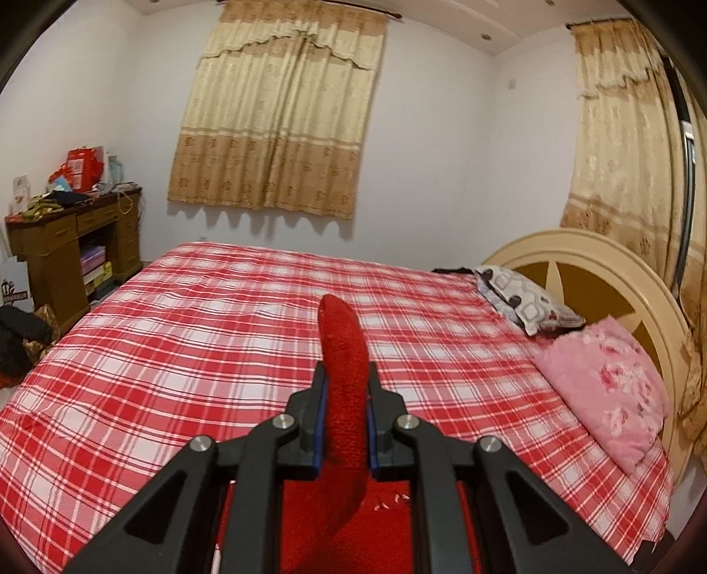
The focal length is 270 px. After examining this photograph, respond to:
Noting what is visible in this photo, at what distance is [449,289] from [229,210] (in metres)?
1.609

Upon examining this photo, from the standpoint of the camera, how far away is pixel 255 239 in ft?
6.359

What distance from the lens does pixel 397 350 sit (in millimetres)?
682

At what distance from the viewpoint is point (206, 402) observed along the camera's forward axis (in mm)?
406

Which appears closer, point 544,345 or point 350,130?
point 544,345

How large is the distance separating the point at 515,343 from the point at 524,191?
1.106 meters

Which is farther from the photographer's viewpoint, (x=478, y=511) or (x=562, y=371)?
(x=562, y=371)

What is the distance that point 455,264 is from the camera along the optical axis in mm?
2099

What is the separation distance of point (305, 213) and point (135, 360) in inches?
65.86

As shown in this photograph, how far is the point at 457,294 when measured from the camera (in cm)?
116.5

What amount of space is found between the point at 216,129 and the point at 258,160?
1.386ft

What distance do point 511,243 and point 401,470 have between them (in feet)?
5.644

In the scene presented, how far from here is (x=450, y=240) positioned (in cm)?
211.3

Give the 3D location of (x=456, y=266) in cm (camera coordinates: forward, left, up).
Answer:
(210.9, -92.1, 28.5)

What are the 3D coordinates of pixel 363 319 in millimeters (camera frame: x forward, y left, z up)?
(806, -55, -53)

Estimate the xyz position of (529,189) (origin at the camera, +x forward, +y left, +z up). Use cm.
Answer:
(127.3, -112.8, 68.4)

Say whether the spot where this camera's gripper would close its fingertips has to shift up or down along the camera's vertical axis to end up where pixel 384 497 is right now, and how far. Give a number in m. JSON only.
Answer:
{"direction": "down", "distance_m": 0.249}

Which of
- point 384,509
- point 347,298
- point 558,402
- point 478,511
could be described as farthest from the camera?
point 347,298

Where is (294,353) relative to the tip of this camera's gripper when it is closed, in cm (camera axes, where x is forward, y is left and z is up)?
(45.9, 11.3, -8.1)

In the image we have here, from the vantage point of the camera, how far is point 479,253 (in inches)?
70.48

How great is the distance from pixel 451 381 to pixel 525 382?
0.259 m

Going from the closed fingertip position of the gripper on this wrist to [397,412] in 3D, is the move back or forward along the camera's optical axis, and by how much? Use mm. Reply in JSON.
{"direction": "back", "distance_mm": 43}

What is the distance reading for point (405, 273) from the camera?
4.293ft

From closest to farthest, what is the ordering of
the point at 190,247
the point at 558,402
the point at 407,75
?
the point at 558,402
the point at 190,247
the point at 407,75

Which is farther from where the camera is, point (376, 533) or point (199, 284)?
point (199, 284)

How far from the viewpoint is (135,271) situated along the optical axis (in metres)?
1.749

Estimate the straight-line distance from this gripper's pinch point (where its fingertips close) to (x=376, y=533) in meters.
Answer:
0.304
